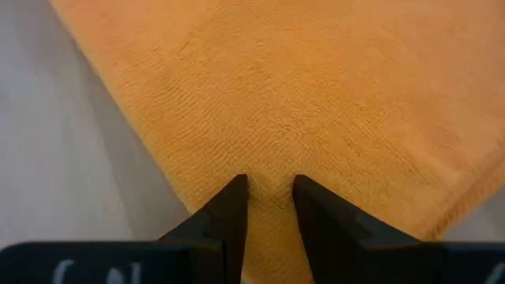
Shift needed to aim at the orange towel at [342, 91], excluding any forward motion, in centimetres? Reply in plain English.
I'd say 3.0 centimeters to the right and 3.6 centimeters up.
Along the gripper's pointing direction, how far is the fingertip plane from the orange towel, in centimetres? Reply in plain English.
I'd say 2.0 centimeters.
